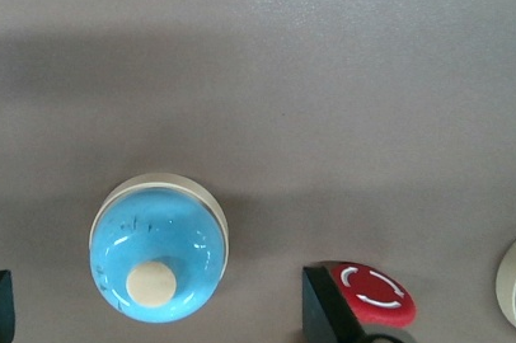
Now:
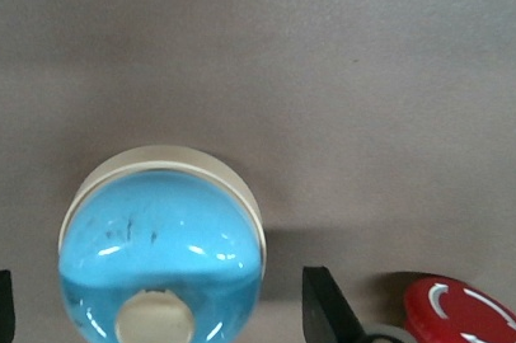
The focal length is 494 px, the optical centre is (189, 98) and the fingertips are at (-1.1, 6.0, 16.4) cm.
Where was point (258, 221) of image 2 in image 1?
[222, 224]
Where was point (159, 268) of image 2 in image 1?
[155, 248]
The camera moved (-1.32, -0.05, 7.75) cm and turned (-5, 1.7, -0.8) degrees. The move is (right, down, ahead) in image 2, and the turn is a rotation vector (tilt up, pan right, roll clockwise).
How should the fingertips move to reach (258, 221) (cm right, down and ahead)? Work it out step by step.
In image 1: (222, 224)
Lens distortion: small
Corrected for the turn = (222, 224) rotated by (5, -1.7, 0.8) degrees = (205, 179)
Disparity in x = 205 - 258 = -53 px
Pixels from centre = 205 - 189 = 16 px
Depth = (focal length × move right - pixels from centre × move ahead) / disparity = (494 × (-1.32) - 16 × 7.75) / (-53) = (-652.08 - 124) / (-53) = -776.08 / (-53) = 14.6 cm
Right of the camera = (x - centre x) × depth / focal length = (258 - 189) × 14.6 / 494 = 2.0 cm
Down from the camera = (y - centre y) × depth / focal length = (221 - 98) × 14.6 / 494 = 3.6 cm
From the fingertips = (right, down, depth) - fingertips = (2.0, 3.6, 14.6) - (-1.1, 6.0, 16.4) = (3.1, -2.4, -1.8) cm
Between the fingers? no
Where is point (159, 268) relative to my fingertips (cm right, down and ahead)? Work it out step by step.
In image 1: (155, 248)
Lens distortion: small
Corrected for the turn = (155, 248) rotated by (5, -1.7, 0.8) degrees = (139, 202)
Disparity in y = 202 - 268 = -66 px
Pixels from centre = 202 - 98 = 104 px
Depth = (focal length × move down - pixels from centre × move ahead) / disparity = (494 × (-0.05) - 104 × 7.75) / (-66) = (-24.7 - 806) / (-66) = -830.7 / (-66) = 12.6 cm
Right of the camera = (x - centre x) × depth / focal length = (159 - 189) × 12.6 / 494 = -0.8 cm
Down from the camera = (y - centre y) × depth / focal length = (268 - 98) × 12.6 / 494 = 4.3 cm
From the fingertips = (right, down, depth) - fingertips = (-0.8, 4.3, 12.6) - (-1.1, 6.0, 16.4) = (0.3, -1.7, -3.8) cm
Between the fingers? no
